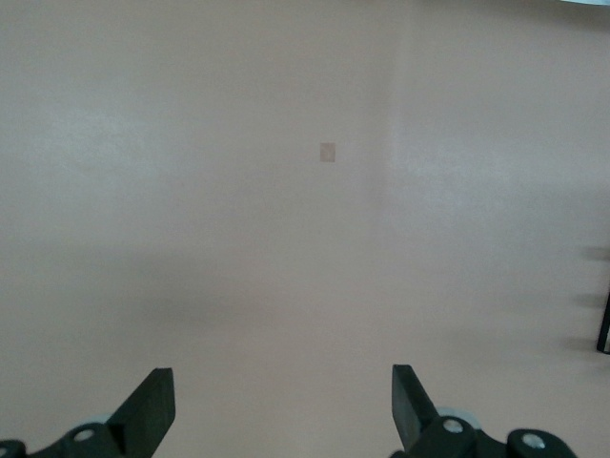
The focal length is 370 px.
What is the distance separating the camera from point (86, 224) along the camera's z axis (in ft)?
1.930

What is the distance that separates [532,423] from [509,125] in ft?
1.613

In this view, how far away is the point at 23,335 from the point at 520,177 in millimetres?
845

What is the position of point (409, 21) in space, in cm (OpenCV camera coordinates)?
(15.8, -33.0, 57.1)

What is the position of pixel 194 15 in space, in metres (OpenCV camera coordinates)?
(-0.176, -0.338, 0.569)

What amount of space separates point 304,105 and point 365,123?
0.100m

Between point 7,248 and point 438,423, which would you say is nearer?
point 438,423

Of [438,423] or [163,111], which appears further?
[163,111]

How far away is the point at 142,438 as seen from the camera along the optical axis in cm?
12.2

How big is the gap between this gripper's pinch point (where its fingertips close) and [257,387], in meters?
0.488

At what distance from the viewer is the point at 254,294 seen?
59.7 centimetres

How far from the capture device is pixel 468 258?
1.952 feet

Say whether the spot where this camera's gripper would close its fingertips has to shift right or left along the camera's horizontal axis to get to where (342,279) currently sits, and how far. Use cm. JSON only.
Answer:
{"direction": "right", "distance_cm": 6.6}

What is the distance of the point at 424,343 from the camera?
1.978 ft

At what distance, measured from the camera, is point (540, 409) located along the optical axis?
0.610 m

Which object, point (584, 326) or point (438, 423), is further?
point (584, 326)

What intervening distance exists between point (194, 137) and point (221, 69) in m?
0.115

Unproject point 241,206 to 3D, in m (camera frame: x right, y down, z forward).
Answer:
(-0.106, -0.042, 0.588)

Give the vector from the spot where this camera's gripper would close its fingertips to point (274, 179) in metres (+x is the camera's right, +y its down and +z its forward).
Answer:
(-0.042, -0.147, 0.422)

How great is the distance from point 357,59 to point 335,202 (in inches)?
8.88

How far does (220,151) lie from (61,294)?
13.71 inches

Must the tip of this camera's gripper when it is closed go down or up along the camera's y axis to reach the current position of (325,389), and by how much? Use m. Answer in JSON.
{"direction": "down", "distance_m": 0.196}

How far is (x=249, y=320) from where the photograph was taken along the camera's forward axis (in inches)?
23.60

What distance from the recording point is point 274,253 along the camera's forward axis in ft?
1.946

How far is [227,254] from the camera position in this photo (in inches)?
23.33
